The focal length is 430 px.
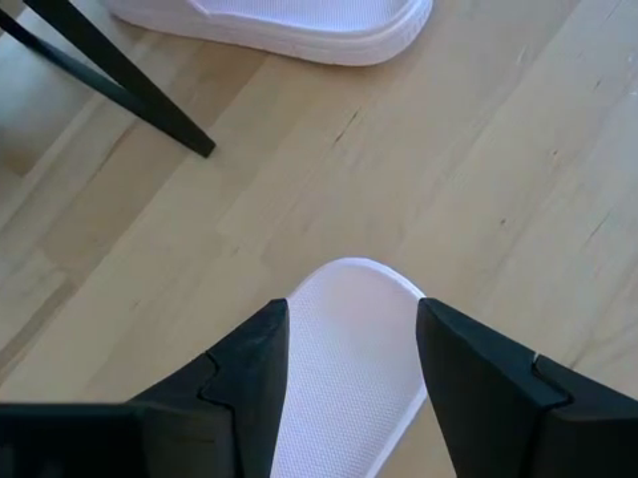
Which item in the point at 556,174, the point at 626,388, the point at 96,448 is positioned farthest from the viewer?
the point at 556,174

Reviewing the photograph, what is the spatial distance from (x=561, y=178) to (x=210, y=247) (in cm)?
19.5

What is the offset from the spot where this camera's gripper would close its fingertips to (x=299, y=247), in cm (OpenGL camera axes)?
(-1.7, 1.5, -13.2)

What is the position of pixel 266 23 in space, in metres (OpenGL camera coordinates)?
(-0.031, 0.127, -0.252)

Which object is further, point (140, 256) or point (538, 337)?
point (140, 256)

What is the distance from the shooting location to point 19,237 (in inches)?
10.81

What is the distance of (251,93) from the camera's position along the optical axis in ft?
0.897

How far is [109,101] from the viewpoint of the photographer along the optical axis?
29.1 cm

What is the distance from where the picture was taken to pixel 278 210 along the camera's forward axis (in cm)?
25.0

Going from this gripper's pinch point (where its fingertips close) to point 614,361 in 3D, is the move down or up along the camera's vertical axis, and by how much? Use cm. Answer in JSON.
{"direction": "down", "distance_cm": 3.7}

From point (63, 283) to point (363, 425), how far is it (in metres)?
0.199

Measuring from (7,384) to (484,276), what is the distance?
0.282 m

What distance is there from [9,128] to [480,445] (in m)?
0.359

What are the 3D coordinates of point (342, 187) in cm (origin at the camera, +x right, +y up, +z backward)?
(1.3, 2.9, -24.7)

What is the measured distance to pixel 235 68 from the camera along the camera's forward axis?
28.1cm

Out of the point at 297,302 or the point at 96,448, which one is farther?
the point at 297,302

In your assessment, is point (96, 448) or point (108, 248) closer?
point (96, 448)

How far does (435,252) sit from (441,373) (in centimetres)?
15.8

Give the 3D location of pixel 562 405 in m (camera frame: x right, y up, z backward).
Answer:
(0.033, -0.023, -0.059)

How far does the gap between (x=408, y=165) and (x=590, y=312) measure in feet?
0.382

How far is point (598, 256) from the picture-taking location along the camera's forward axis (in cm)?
21.6

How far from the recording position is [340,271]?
0.213m

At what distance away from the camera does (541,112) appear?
0.240m

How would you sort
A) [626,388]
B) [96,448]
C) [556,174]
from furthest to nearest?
[556,174], [626,388], [96,448]

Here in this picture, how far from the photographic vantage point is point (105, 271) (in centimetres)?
25.8

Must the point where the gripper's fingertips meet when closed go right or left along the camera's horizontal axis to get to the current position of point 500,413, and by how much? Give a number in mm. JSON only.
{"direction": "right", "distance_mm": 19}

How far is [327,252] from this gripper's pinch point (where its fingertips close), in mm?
129
